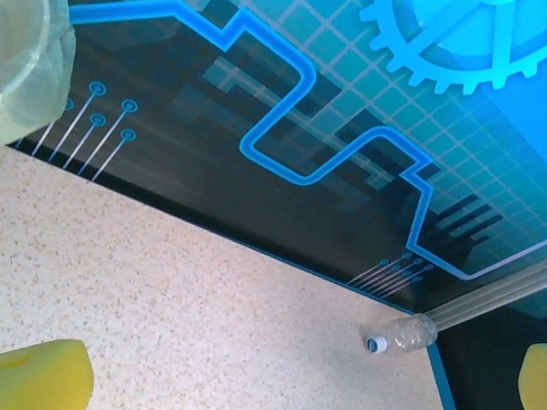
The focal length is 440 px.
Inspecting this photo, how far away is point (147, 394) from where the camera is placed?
0.463 meters

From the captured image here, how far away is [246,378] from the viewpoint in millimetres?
559

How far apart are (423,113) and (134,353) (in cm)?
43.9

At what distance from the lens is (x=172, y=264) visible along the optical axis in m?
0.576

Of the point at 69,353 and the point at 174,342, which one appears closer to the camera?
the point at 69,353

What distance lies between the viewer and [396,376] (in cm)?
77.9

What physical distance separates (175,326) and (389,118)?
1.198ft

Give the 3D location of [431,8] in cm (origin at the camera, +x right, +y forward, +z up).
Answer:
(15.9, 42.4, 19.7)

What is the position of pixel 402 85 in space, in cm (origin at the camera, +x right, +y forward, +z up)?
(15.0, 49.4, 13.9)

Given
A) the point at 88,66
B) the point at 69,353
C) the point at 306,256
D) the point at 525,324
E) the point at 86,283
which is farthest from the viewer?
the point at 525,324

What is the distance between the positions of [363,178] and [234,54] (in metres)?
0.262

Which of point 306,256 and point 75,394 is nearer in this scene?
point 75,394

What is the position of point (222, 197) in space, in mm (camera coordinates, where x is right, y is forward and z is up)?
(-72, 622, 10)

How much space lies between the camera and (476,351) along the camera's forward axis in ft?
2.905

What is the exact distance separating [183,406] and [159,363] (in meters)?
0.053

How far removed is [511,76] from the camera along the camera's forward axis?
49.2 cm

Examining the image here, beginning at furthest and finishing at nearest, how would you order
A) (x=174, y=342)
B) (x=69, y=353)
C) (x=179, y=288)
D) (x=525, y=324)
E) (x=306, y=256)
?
(x=525, y=324)
(x=306, y=256)
(x=179, y=288)
(x=174, y=342)
(x=69, y=353)

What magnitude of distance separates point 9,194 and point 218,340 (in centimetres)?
29.5

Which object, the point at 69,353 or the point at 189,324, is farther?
the point at 189,324

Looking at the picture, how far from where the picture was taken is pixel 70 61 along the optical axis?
0.881ft

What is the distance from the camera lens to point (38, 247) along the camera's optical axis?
18.49 inches

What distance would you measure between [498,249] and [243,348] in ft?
1.684

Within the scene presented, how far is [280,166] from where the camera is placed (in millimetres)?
582
